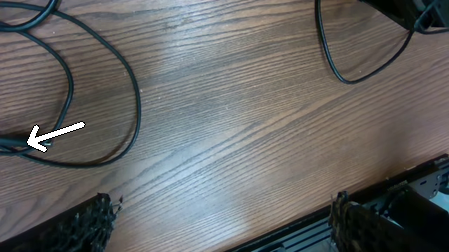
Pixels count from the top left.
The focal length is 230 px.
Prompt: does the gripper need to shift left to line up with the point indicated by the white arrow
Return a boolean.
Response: true

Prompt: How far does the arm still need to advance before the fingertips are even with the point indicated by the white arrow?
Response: around 115 mm

